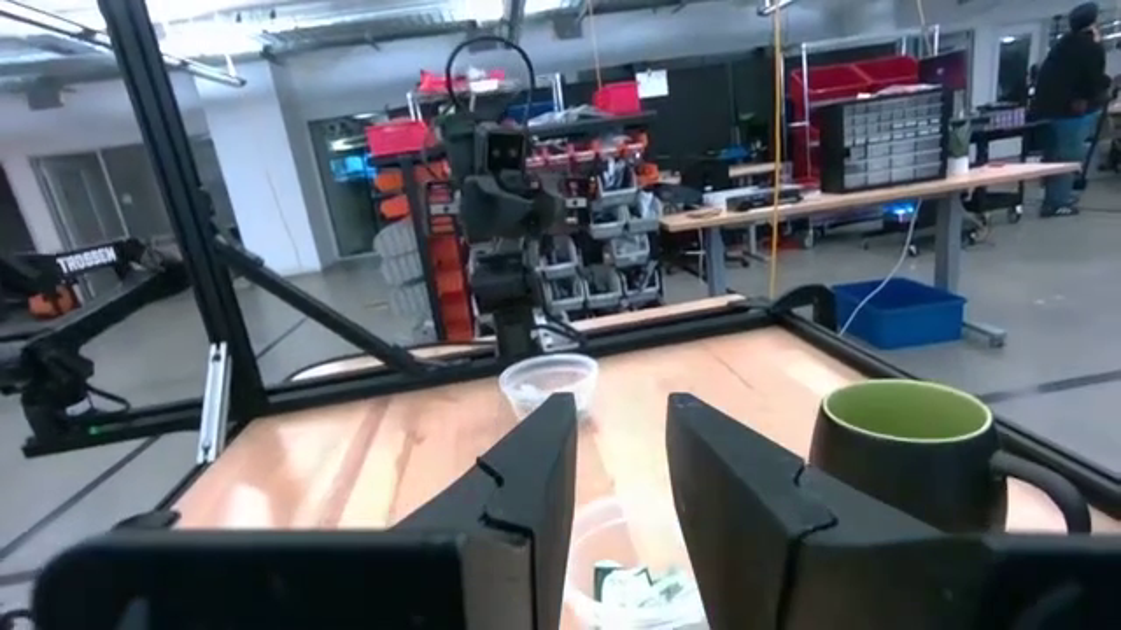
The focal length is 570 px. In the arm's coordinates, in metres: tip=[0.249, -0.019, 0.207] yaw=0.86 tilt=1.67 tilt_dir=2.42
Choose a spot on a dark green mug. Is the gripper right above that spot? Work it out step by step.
Dark green mug: pixel (902, 459)
Where the gripper would land: below the picture
Offset right in the picture: about 0.148 m
Offset up in the picture: about 0.164 m
Picture right, in the arm's axes = (cos(yaw), sin(yaw)) = (cos(0.86), sin(0.86)) = (0.652, 0.758)
Picture up, in the arm's axes = (-sin(yaw), cos(yaw)) = (-0.758, 0.652)
Move = offset right * picture right + offset up * picture up = 0.148 * (0.652, 0.758) + 0.164 * (-0.758, 0.652) = (-0.028, 0.219) m
Goal = tip + move = (0.249, -0.019) + (-0.028, 0.219) = (0.221, 0.200) m
Distance to move = sqrt((-0.028)^2 + 0.219^2) = 0.221 m
Lined up (within 0.02 m)? 0.221 >= 0.02, so no
